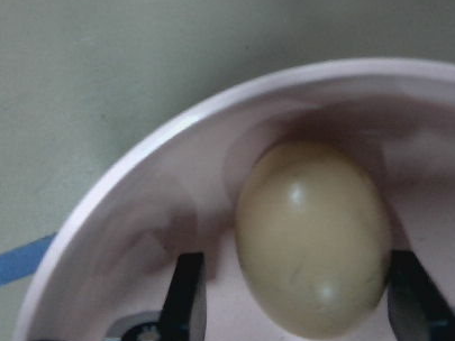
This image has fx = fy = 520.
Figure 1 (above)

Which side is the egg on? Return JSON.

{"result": "right"}

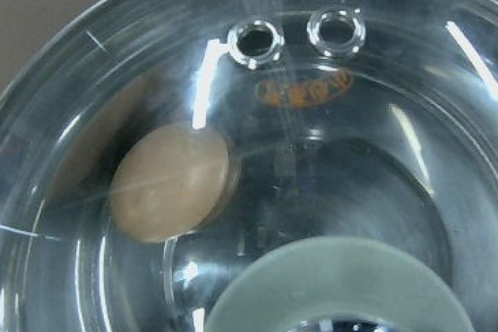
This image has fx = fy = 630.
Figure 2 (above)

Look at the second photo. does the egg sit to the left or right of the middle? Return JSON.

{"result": "left"}

